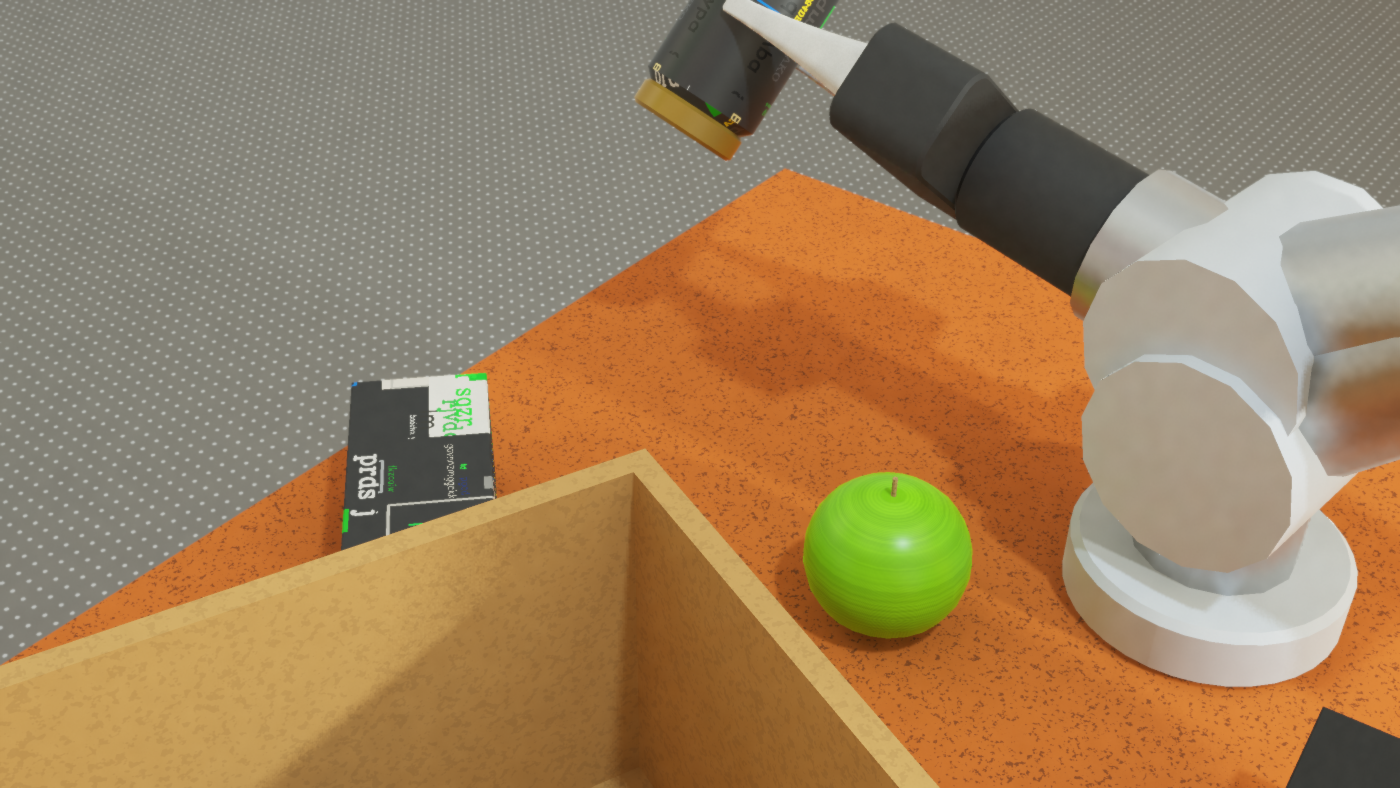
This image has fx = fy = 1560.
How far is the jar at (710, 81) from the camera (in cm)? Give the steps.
Physical size ≈ 6.5 cm
Opposite edges: (679, 130), (747, 26)
Size in the image = √((747 − 679)² + (130 − 26)²) = 124 px
Distance from the camera = focal length × physical size ÷ size in the image = 1560 × 6.5 ÷ 124 = 81.8 cm
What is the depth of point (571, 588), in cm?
60.9
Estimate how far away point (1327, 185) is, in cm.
70.7
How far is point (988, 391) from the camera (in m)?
0.93
